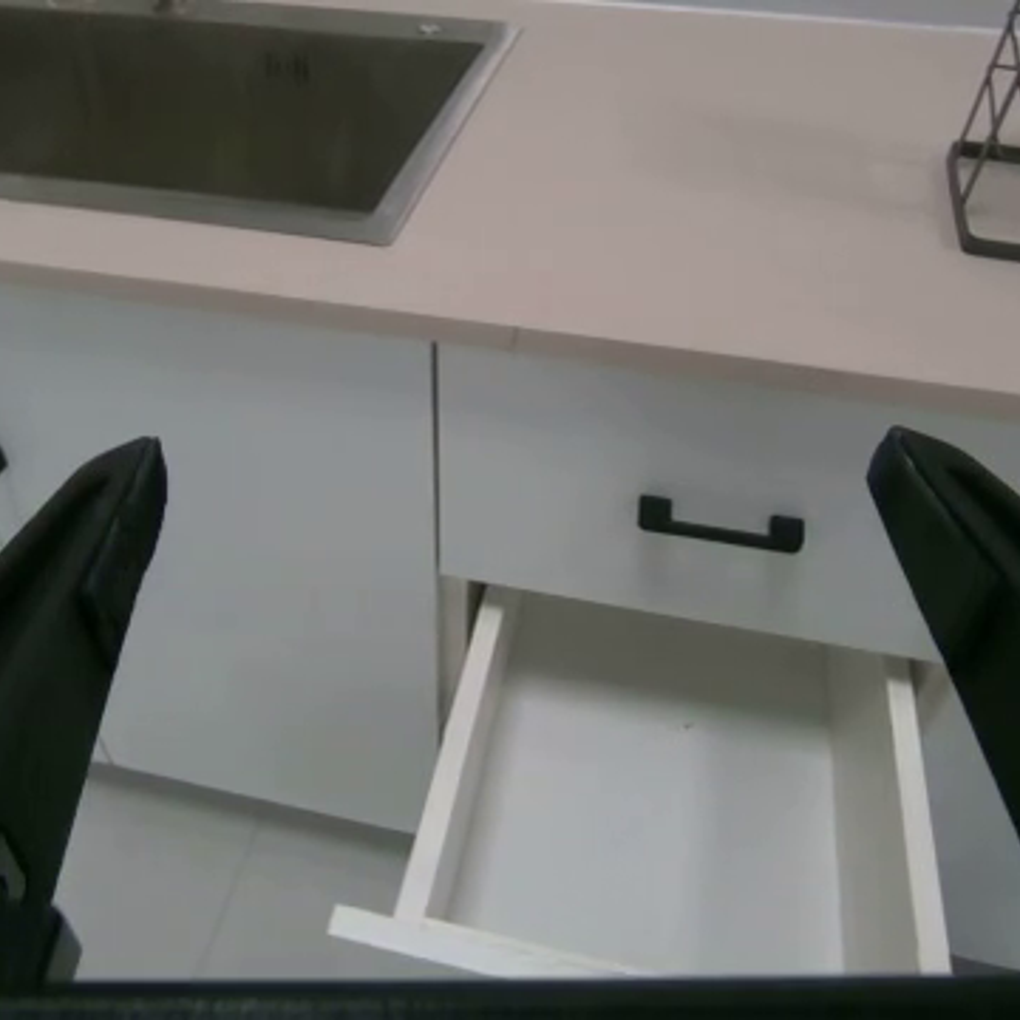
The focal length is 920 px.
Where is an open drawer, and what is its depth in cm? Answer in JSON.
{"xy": [689, 823], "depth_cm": 74.2}
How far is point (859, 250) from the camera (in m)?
0.57
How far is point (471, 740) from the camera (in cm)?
65.0
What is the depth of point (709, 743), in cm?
78.8
